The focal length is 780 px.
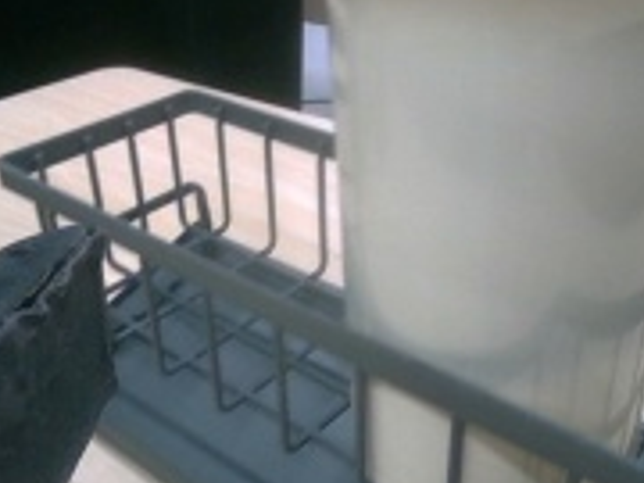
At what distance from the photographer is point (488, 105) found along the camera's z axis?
13.6 centimetres

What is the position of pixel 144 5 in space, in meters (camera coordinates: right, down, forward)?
(-0.268, -0.359, 1.171)

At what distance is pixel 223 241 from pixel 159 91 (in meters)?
0.330

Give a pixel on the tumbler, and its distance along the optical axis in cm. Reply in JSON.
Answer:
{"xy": [509, 141], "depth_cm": 13.8}

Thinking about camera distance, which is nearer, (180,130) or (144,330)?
(144,330)

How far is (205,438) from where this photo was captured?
0.267 metres

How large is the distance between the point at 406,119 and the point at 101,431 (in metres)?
0.195

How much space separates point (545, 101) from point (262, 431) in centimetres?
16.8

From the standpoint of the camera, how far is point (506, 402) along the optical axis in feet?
0.512

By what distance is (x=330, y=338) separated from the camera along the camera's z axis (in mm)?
183

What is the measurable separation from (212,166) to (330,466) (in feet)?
0.947

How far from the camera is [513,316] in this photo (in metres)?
0.156

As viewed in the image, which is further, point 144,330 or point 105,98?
point 105,98

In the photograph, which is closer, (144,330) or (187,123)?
(144,330)

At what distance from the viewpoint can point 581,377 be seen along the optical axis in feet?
0.534

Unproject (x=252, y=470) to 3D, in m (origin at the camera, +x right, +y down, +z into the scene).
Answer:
(-0.022, 0.074, 0.255)

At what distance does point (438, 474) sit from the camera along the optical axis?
186mm

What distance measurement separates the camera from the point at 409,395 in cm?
17.3
